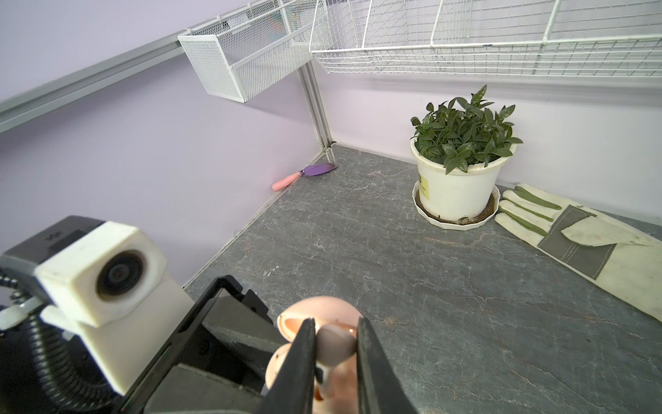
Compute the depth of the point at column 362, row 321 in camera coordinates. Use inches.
3.6

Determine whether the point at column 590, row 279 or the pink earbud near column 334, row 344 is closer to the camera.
pink earbud near column 334, row 344

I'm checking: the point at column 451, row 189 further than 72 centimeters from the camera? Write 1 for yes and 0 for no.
0

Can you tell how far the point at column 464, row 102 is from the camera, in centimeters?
37.2

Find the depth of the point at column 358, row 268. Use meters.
0.456

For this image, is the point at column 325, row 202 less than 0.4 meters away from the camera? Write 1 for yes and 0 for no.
0

